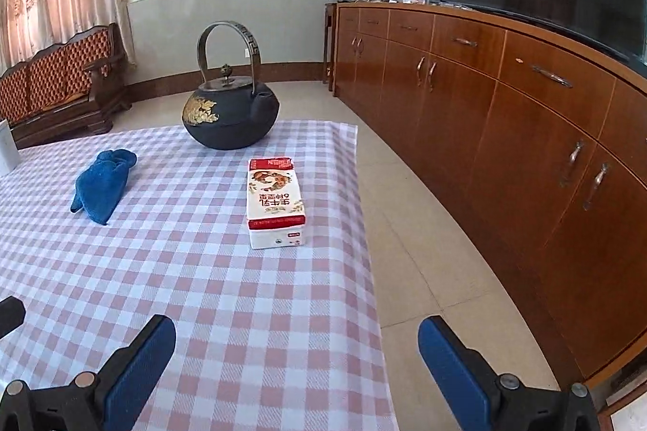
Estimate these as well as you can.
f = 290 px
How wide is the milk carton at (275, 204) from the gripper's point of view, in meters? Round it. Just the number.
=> 0.05
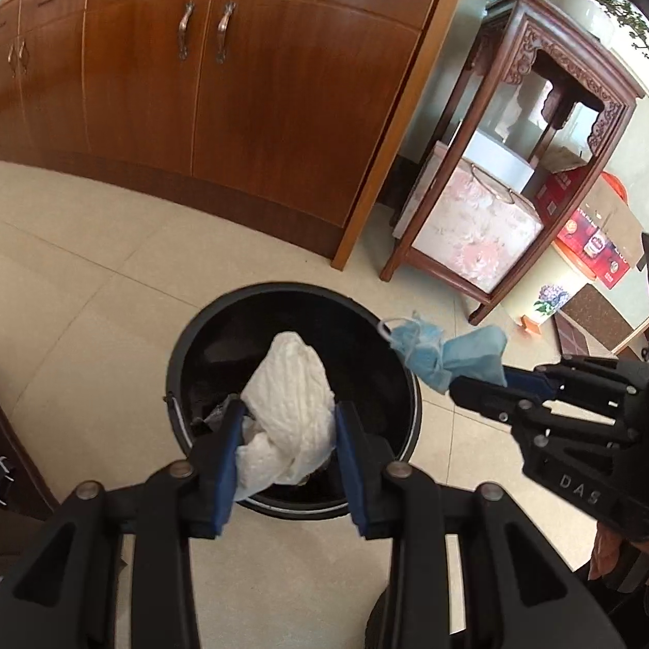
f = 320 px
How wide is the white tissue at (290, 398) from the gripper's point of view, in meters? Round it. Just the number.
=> 0.03
